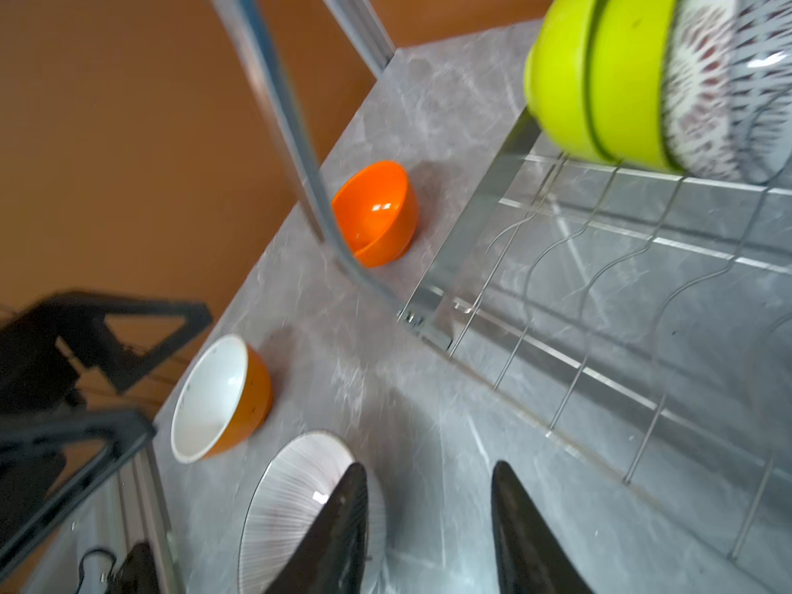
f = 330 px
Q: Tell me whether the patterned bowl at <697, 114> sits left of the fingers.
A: No
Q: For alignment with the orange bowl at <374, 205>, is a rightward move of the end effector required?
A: No
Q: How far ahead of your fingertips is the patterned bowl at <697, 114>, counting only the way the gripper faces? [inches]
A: 4.4 inches
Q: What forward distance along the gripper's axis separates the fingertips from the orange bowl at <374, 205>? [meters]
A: 0.315 meters
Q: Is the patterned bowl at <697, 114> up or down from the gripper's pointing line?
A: Up
